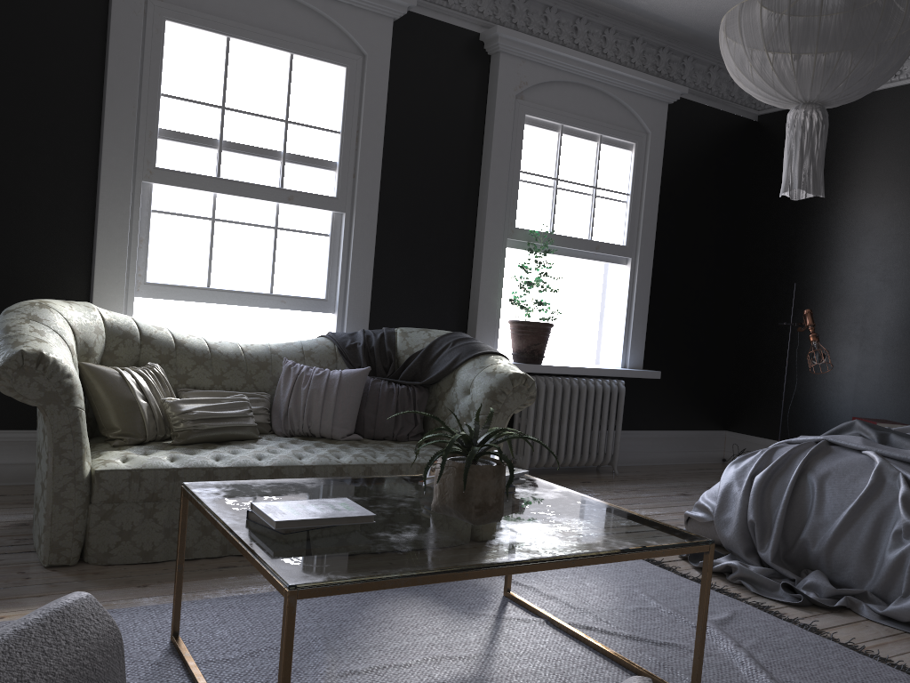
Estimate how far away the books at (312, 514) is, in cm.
231.8
